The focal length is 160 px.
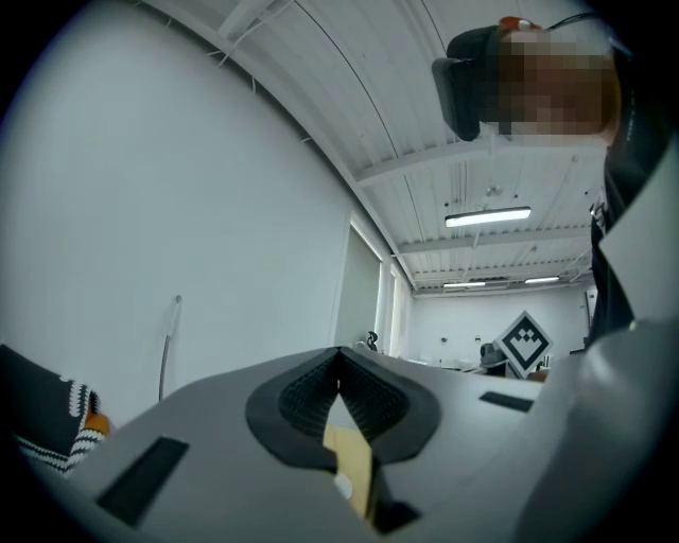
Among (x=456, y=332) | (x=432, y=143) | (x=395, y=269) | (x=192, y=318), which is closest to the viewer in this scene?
(x=192, y=318)

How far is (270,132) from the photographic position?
36.80 inches

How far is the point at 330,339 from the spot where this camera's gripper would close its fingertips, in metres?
1.383

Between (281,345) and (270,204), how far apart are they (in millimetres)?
927

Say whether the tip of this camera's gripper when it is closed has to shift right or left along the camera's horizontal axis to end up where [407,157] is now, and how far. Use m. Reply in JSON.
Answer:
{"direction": "right", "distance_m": 0.643}

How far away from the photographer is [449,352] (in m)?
3.632

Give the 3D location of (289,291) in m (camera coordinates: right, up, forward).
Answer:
(-0.338, -0.132, 1.055)

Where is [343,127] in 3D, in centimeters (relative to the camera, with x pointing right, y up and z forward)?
(3.6, 124.6, 111.1)

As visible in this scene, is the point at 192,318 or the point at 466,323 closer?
the point at 192,318

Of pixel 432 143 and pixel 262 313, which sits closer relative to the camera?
pixel 262 313

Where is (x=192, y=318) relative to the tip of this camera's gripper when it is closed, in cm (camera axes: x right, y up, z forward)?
(-65.6, -15.6, 44.0)

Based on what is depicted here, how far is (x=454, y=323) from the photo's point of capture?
379.6 centimetres

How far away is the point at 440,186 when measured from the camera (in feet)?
4.837

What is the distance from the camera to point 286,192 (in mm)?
1088

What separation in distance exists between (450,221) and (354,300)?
58.81 inches

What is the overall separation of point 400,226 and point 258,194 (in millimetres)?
1956

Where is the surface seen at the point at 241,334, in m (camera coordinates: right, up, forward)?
(-0.516, -0.334, 0.741)

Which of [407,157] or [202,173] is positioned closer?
[202,173]

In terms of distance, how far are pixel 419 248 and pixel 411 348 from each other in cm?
292.4

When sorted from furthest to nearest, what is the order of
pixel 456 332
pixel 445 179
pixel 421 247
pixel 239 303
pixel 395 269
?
pixel 456 332
pixel 395 269
pixel 421 247
pixel 445 179
pixel 239 303

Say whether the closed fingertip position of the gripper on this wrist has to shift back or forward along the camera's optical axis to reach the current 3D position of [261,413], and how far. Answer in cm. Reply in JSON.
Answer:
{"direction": "back", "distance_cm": 6.2}

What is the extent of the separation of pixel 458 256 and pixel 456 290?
171.1 centimetres

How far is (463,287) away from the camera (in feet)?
12.407

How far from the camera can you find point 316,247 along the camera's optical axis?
1.324m

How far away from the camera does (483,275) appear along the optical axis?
305.5 centimetres

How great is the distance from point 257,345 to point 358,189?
5.517 feet

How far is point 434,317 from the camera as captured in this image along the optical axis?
4.007 metres
